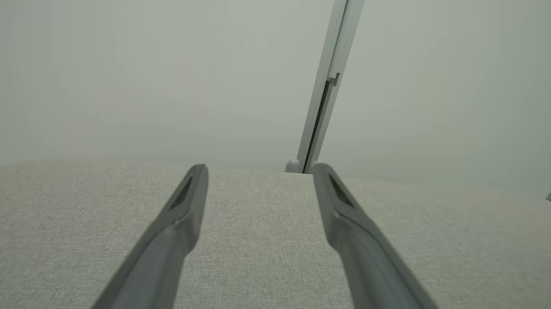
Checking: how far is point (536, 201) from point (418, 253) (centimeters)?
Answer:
Somewhere around 49.1 cm.
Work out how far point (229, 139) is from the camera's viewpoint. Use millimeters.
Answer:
Around 745 mm.
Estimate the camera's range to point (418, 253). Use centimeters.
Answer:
Around 31.1 cm.
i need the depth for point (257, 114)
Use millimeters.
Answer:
Approximately 725 mm.
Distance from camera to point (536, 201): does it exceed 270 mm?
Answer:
Yes
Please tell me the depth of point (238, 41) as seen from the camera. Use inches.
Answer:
About 25.1 in from the camera.
